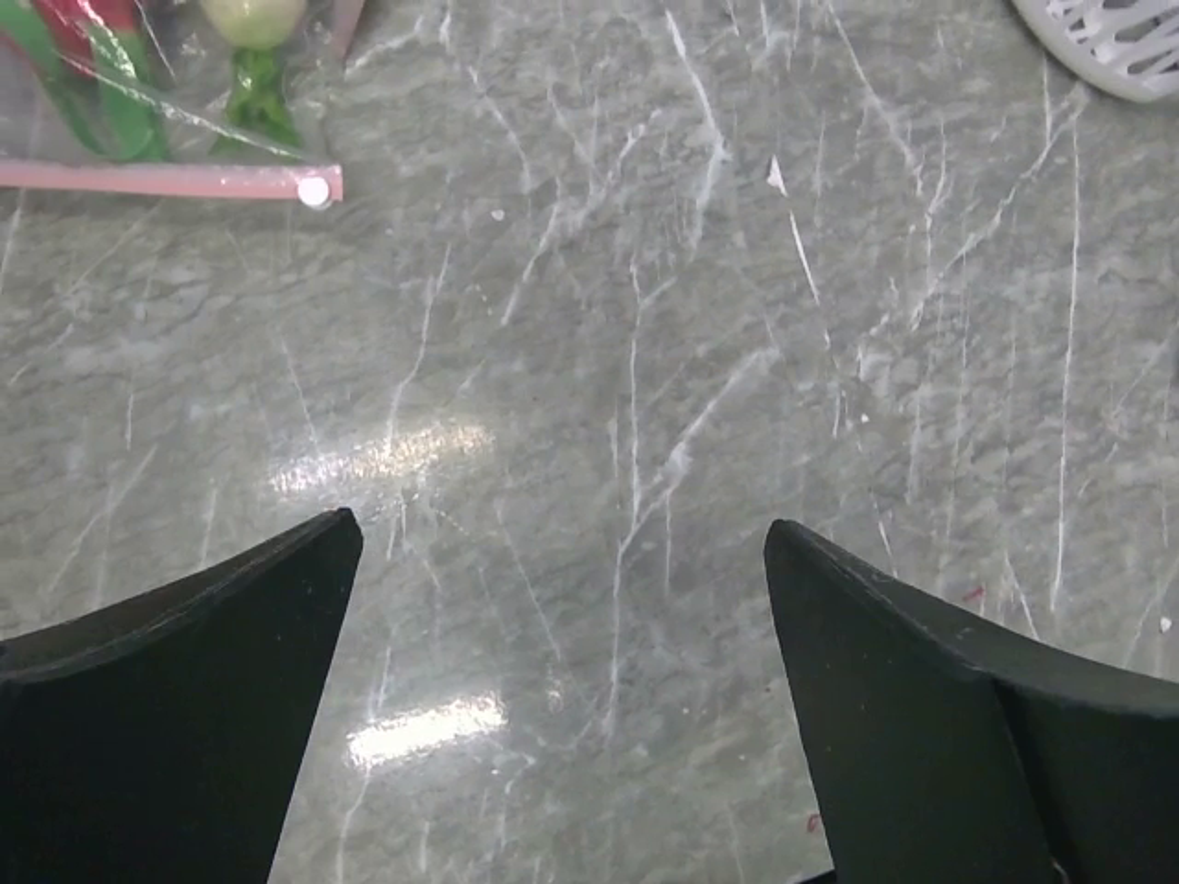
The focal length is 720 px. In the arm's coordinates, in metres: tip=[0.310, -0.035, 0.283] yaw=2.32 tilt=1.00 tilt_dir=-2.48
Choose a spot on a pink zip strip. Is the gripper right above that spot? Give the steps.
Pink zip strip: pixel (168, 179)
Where the gripper would land: (517, 530)
Gap right in the image ≈ -0.180 m
Gap up in the image ≈ 0.173 m
Image right, in the arm's axes = (cos(yaw), sin(yaw)) = (cos(2.32), sin(2.32)) = (-0.681, 0.732)
Image up, in the arm's axes = (-sin(yaw), cos(yaw)) = (-0.732, -0.681)
Move = gap right · image right + gap up · image up = -0.180 · (-0.681, 0.732) + 0.173 · (-0.732, -0.681) = (-0.004, -0.250) m
Goal = tip + move = (0.310, -0.035) + (-0.004, -0.250) = (0.306, -0.285) m
Distance to move = √((-0.004)² + (-0.250)²) = 0.250 m
Lined up (within 0.02 m)? 0.250 ≥ 0.02, so no
